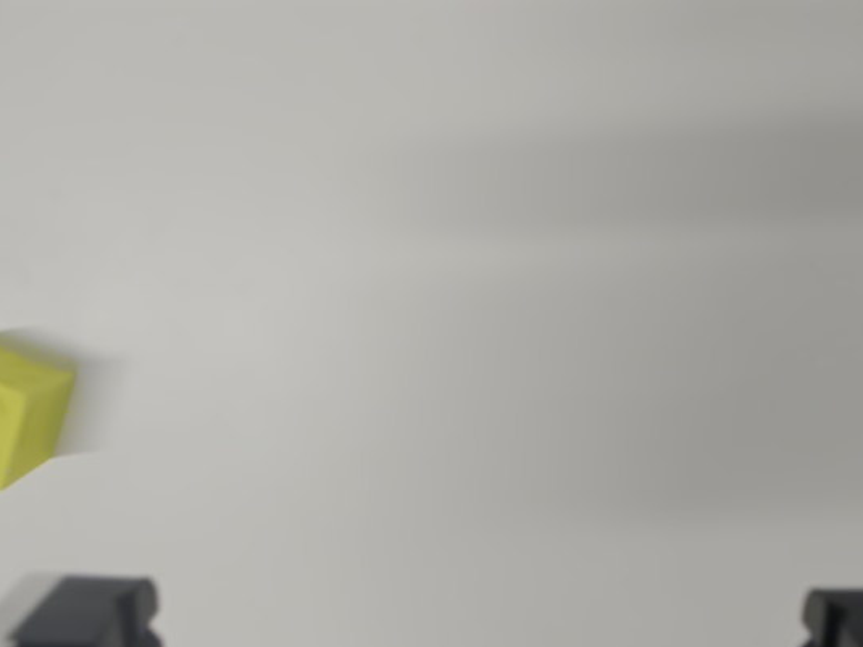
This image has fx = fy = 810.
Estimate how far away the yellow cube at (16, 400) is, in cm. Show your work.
Actual size ≈ 6.7 cm
Edge pixels: (16, 354), (16, 478)
Size in the image = 478 − 354 = 124 px
Depth = focal length × actual size / size in the image = 810 × 6.7 / 124 = 43.8 cm
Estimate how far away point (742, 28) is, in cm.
42.6
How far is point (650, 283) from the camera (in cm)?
45.1
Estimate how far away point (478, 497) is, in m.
0.473
